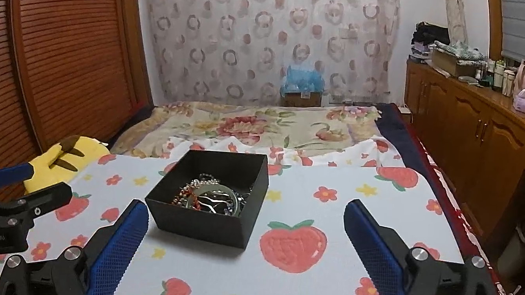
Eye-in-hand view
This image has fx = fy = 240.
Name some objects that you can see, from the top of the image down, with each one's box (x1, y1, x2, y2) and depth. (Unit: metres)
- wooden cabinet: [404, 64, 423, 122], 1.722 m
- blue plastic bag: [281, 66, 325, 96], 2.044 m
- wooden cabinet: [423, 74, 449, 166], 1.343 m
- cardboard box: [283, 92, 322, 107], 1.889 m
- floral blanket: [112, 102, 380, 158], 1.171 m
- black open box: [145, 150, 268, 249], 0.359 m

